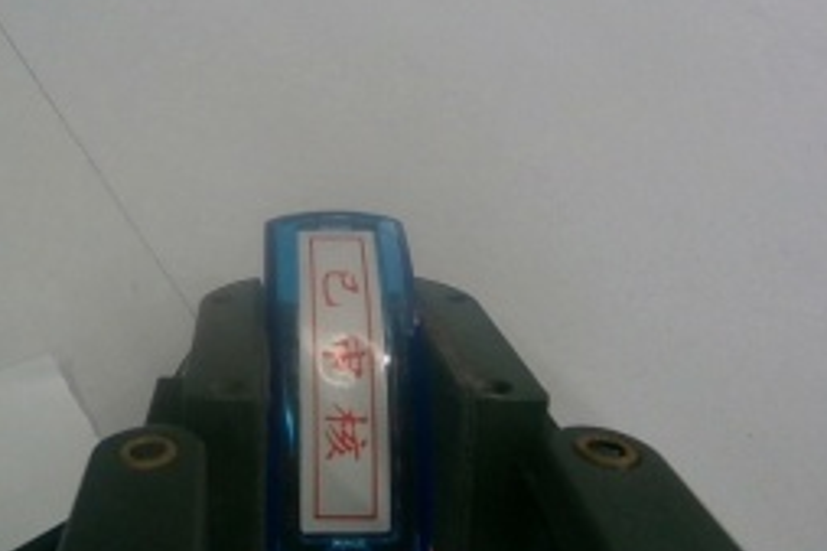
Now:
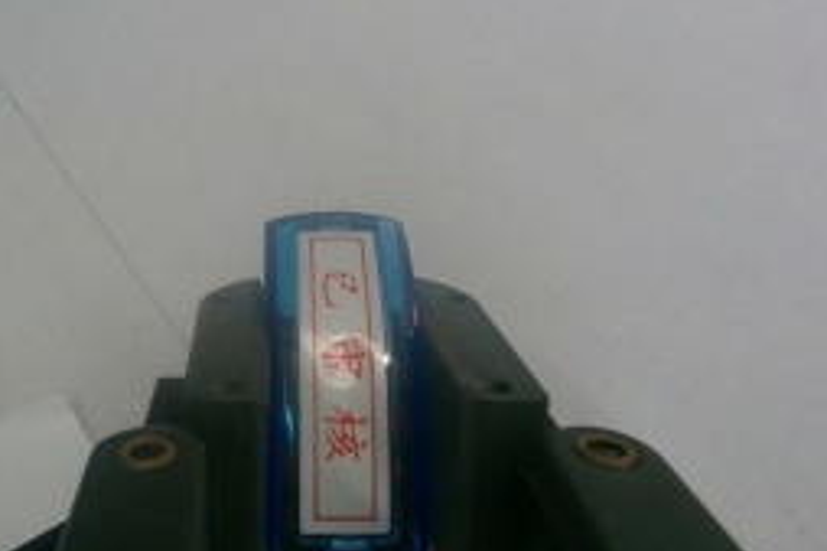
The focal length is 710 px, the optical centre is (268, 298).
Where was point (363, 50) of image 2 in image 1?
[387, 1]
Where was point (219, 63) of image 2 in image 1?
[232, 7]
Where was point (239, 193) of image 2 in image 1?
[250, 147]
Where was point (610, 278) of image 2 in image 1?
[644, 255]
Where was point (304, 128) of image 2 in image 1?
[322, 81]
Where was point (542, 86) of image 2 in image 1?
[577, 48]
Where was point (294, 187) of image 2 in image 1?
[309, 143]
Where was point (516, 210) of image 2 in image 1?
[546, 178]
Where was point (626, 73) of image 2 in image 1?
[667, 38]
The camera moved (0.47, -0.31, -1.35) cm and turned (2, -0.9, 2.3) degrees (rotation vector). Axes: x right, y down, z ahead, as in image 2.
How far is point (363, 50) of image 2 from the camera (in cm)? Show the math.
In image 1: (387, 1)
Lens distortion: small
Without the rotation = (387, 1) rotated by (-2, 0.9, -2.3) degrees = (385, 24)
Disparity in y = 24 − 50 = -26 px
Pixels from centre = 24 − 298 = -274 px
Depth = (focal length × move down − pixels from centre × move ahead) ÷ disparity = (710 × (-0.31) − (-274) × (-1.35)) ÷ (-26) = (-220.1 − 369.9) ÷ (-26) = -590 ÷ (-26) = 22.7 cm
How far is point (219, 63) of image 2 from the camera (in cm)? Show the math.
In image 1: (232, 7)
Lens distortion: small
Without the rotation = (232, 7) rotated by (-2, 0.9, -2.3) degrees = (233, 37)
Disparity in y = 37 − 63 = -26 px
Pixels from centre = 37 − 298 = -261 px
Depth = (focal length × move down − pixels from centre × move ahead) ÷ disparity = (710 × (-0.31) − (-261) × (-1.35)) ÷ (-26) = (-220.1 − 352.35) ÷ (-26) = -572.45 ÷ (-26) = 22.0 cm
